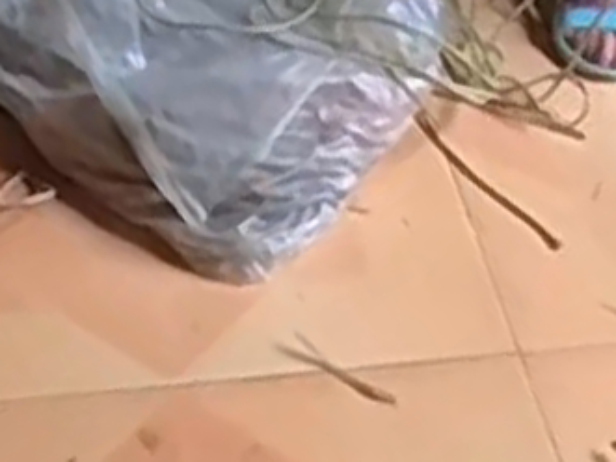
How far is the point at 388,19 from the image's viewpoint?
133.5 centimetres

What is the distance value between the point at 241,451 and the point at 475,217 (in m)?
0.357

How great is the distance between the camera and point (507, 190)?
4.393 feet

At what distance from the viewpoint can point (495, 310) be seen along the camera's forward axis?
122.5cm

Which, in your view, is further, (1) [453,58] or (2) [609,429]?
(1) [453,58]

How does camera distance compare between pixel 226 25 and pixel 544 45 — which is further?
pixel 544 45

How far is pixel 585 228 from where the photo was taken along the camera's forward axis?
1308mm

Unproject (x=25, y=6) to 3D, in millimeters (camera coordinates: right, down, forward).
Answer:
(-292, -232, 1372)

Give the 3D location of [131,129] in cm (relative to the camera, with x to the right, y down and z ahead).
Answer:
(-16.5, -9.5, 125.5)

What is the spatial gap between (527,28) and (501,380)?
50.1cm

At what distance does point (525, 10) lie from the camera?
1.531 metres

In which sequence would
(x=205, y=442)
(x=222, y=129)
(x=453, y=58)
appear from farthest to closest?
1. (x=453, y=58)
2. (x=222, y=129)
3. (x=205, y=442)

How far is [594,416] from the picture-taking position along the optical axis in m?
1.142

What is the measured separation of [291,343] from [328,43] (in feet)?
1.028

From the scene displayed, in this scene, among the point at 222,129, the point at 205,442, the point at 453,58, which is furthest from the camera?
the point at 453,58

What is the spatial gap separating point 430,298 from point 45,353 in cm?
34.9

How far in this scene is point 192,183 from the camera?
1.242m

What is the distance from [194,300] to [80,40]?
295 millimetres

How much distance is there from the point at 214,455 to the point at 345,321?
0.608 ft

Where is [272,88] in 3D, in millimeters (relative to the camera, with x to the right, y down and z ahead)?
(-33, -135, 1280)

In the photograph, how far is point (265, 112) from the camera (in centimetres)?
127.4

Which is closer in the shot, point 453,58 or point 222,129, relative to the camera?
point 222,129

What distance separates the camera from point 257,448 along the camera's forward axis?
1.101 m
